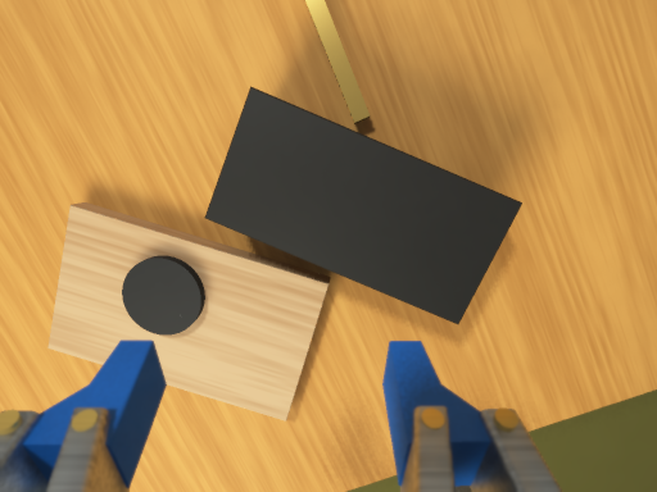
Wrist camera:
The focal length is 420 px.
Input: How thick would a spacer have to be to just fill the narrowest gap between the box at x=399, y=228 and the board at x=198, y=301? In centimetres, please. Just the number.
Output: 1.9
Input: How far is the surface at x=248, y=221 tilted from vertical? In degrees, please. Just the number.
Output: 90
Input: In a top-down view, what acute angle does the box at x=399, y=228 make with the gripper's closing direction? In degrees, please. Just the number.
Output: 22
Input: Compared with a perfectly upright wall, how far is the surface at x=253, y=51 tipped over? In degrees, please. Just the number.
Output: 90
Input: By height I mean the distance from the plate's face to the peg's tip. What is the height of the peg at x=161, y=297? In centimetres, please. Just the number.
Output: 0.7
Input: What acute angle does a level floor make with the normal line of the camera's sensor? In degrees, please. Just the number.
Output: 77
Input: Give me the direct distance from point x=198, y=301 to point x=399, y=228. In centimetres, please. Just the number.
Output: 14.3
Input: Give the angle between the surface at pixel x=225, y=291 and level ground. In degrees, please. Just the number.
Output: 0
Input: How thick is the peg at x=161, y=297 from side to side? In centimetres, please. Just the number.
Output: 5.4
